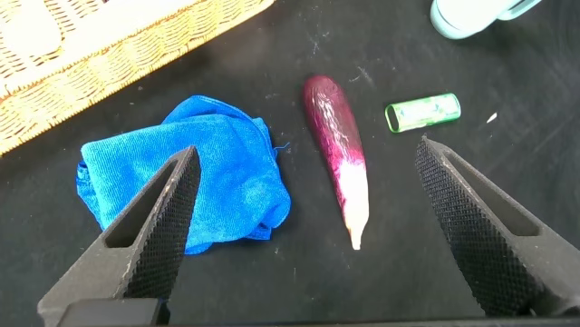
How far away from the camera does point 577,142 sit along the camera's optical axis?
1.209ft

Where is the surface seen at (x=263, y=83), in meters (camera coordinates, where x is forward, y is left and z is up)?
(0.311, 0.022, 0.084)

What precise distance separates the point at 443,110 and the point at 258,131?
0.212 meters

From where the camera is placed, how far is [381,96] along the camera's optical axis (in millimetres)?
334

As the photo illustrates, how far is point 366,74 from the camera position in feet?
1.107

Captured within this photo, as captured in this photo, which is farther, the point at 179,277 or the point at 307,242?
the point at 307,242

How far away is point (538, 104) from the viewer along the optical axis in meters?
0.373

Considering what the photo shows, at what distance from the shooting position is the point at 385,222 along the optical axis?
29.9 centimetres

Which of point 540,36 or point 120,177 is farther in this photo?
point 540,36

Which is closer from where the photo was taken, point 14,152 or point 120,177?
point 120,177

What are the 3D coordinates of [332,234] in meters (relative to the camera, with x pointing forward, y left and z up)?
(0.286, -0.047, -0.071)

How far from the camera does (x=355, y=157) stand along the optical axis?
0.275 meters

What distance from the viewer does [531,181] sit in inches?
13.49

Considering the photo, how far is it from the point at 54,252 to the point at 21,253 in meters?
0.024

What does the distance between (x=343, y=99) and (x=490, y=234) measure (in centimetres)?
22.4

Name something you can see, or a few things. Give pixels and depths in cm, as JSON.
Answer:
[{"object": "towel", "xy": [225, 173], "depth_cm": 24.3}, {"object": "eggplant", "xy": [337, 144], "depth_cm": 27.4}]

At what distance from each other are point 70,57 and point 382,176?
11.69 inches

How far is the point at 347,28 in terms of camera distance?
1.144ft
